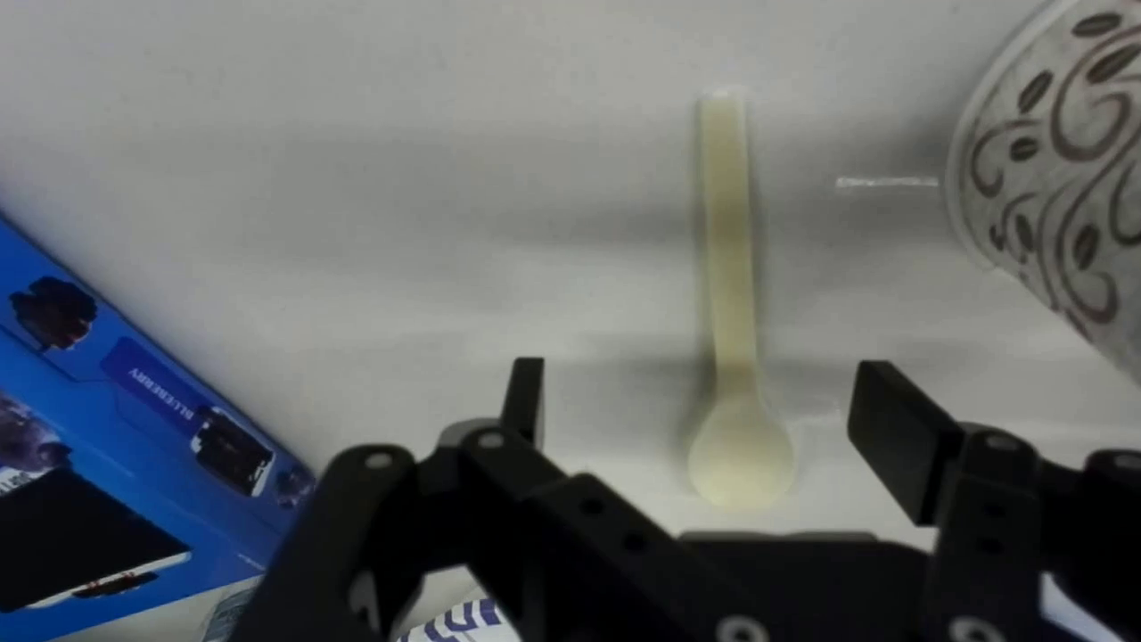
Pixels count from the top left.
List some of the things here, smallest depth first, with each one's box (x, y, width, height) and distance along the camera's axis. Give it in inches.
1. patterned paper cup: [946, 0, 195, 383], 5.2 in
2. blue box: [0, 219, 314, 423], 7.5 in
3. beige plastic spoon: [688, 90, 106, 419], 9.1 in

